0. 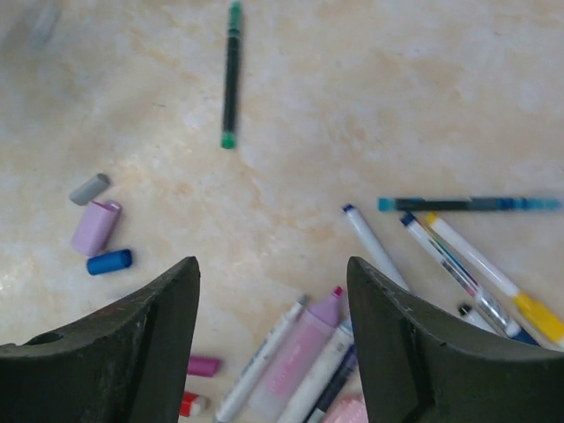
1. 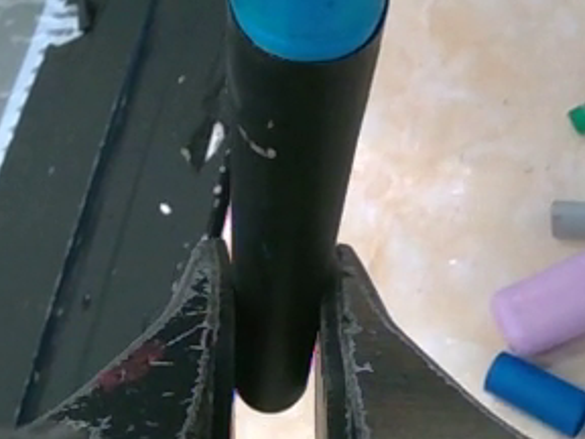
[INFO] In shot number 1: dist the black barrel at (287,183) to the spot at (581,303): 197 millimeters
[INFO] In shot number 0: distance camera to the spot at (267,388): 259 millimeters
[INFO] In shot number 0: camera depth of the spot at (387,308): 95 millimeters
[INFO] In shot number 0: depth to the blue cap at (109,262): 288 millimeters
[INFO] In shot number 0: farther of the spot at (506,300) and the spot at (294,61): the spot at (294,61)
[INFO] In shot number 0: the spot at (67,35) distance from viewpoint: 333 millimeters
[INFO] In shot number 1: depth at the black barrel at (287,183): 104 millimeters
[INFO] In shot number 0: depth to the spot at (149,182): 304 millimeters
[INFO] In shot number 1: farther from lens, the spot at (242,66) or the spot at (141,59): the spot at (141,59)
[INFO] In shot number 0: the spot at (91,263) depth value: 291 millimeters
